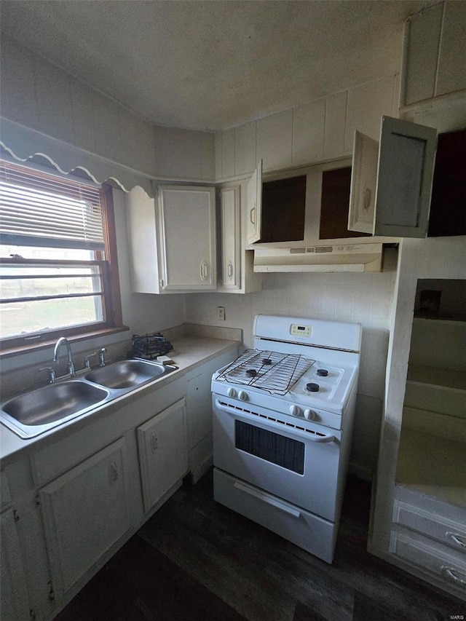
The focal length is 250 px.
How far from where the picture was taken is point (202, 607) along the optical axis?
117 centimetres

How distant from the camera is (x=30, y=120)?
1116 millimetres

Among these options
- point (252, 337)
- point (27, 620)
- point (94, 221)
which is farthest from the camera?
point (252, 337)

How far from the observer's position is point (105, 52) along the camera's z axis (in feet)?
3.64

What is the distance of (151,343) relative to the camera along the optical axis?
188cm

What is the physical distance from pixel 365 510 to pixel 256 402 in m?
1.11

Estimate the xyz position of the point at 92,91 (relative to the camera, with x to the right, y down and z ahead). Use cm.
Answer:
(-73, -113, 132)

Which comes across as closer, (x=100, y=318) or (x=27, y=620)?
(x=27, y=620)

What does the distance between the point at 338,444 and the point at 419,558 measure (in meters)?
0.72

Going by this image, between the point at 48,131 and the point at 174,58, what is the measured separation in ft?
2.18

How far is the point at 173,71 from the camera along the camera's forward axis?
48.2 inches

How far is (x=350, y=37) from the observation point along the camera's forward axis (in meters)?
1.06

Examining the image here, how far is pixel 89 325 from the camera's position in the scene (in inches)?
69.0

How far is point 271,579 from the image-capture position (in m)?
1.28

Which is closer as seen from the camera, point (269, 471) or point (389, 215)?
point (389, 215)

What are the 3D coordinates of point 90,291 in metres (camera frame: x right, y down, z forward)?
(-1.00, -0.13, 1.78)

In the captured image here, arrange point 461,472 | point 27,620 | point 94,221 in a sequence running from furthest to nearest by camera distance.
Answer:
1. point 94,221
2. point 461,472
3. point 27,620

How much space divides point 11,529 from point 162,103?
2.08m

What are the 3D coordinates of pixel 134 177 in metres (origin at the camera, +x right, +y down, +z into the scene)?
(-0.63, -0.85, 1.63)

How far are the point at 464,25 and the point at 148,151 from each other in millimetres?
1574

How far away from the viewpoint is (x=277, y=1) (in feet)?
2.98

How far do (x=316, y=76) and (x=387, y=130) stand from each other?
25.3 inches

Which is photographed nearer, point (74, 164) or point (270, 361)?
point (74, 164)
